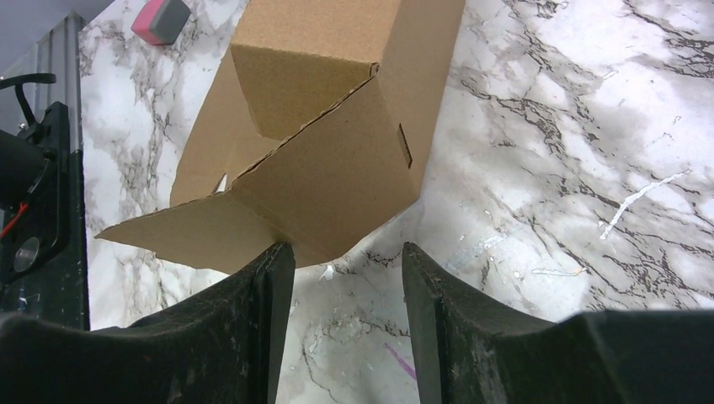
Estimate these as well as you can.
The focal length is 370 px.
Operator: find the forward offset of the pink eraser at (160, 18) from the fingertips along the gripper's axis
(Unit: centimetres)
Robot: 27.0
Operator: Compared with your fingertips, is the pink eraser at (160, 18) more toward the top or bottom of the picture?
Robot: top
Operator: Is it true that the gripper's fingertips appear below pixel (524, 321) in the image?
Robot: no
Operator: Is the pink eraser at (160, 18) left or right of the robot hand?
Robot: left
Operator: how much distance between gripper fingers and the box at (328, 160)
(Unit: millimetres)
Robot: 49
